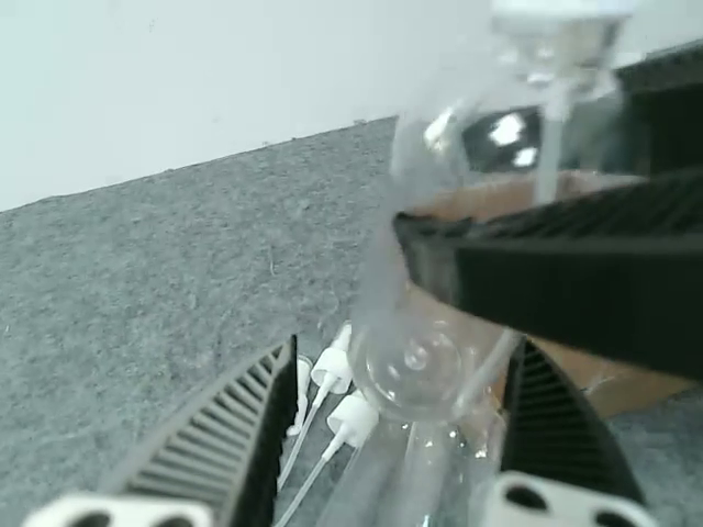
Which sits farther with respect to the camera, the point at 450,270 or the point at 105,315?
the point at 105,315

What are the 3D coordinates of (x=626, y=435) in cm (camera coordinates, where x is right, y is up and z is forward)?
(13.3, -8.1, 24.0)

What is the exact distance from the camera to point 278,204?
384 millimetres

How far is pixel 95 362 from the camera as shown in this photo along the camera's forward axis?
292 mm

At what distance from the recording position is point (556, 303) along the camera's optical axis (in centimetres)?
6.5

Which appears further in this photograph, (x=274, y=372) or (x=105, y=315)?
(x=105, y=315)

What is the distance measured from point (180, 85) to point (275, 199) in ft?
0.439

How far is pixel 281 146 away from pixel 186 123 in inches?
3.43

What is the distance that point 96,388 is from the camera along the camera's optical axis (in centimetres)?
28.0

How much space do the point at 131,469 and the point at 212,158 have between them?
16.44 inches

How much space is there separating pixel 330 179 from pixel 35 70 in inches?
9.42

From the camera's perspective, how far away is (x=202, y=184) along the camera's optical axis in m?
0.411

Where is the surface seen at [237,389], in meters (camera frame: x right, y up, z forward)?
(-0.024, -0.025, 0.104)

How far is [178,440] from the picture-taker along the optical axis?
0.088 metres

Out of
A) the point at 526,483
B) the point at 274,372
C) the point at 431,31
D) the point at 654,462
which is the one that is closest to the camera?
the point at 526,483

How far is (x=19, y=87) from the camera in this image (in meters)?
0.385

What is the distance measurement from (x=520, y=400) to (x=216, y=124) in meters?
0.413

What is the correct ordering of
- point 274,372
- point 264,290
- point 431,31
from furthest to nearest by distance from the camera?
point 431,31, point 264,290, point 274,372

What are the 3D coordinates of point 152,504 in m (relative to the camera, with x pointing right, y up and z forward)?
(-0.028, -0.034, 0.071)

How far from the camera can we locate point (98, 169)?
444mm

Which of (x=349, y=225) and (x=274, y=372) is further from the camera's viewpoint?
(x=349, y=225)

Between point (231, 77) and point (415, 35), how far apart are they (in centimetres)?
16.8

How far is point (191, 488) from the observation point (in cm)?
7.8
